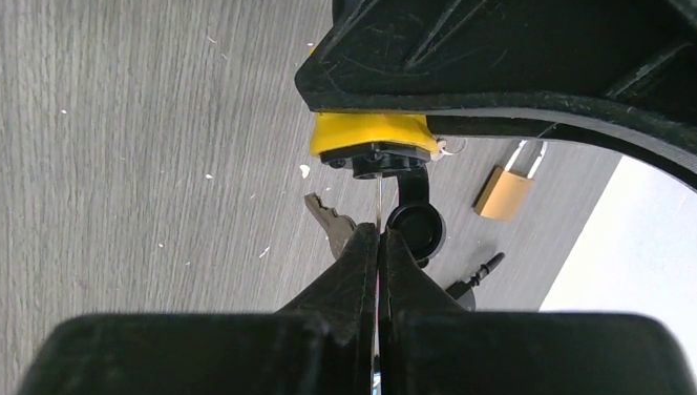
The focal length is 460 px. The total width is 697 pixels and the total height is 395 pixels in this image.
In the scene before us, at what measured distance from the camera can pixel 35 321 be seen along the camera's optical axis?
0.26 meters

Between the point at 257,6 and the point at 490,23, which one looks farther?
the point at 257,6

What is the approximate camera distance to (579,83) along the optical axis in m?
0.09

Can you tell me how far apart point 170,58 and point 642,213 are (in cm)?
63.8

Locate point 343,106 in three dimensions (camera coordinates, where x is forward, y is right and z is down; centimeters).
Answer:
(12.5, -0.1, -2.5)

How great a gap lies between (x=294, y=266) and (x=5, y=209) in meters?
0.18

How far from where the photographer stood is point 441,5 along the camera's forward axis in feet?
0.35

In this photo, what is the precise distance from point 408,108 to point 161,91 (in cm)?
16.1

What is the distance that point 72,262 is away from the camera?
25.1cm

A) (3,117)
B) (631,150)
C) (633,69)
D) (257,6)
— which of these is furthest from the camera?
(257,6)

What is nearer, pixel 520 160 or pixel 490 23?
pixel 490 23

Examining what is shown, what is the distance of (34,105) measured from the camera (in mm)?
204

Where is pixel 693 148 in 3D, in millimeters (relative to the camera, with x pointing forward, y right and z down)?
(69, 56, -8)

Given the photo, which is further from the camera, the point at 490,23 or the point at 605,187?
the point at 605,187

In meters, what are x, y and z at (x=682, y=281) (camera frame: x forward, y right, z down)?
(0.570, 0.447, 0.112)

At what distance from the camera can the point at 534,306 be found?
70.8 centimetres

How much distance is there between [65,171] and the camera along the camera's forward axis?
226mm

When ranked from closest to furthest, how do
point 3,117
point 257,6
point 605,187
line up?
point 3,117 → point 257,6 → point 605,187

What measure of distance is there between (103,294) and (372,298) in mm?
236

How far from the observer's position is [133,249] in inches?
10.51

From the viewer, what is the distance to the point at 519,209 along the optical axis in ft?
1.66

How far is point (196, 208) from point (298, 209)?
7.0 centimetres

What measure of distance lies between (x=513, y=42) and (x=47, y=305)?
26.9cm
